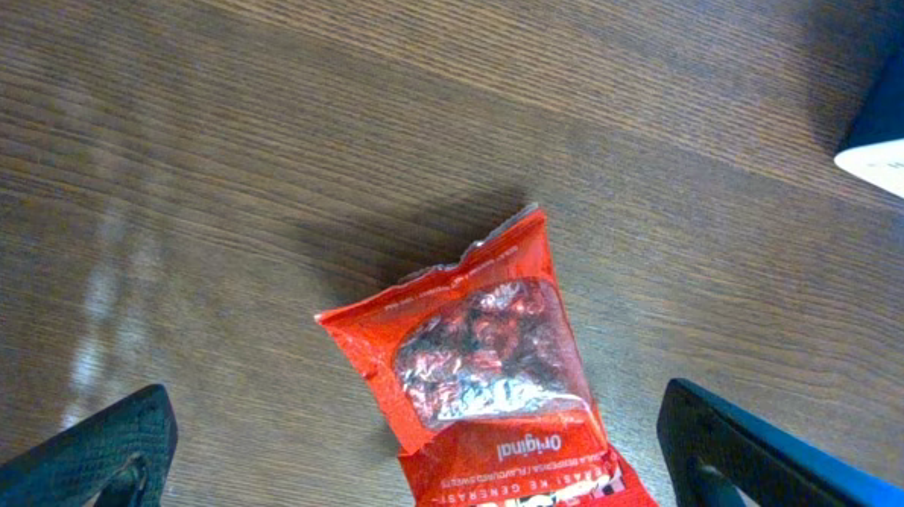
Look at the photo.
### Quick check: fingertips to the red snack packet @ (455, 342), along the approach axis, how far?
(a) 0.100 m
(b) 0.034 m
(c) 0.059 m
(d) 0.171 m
a

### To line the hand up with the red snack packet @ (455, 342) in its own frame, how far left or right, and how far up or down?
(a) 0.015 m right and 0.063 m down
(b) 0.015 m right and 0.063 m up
a

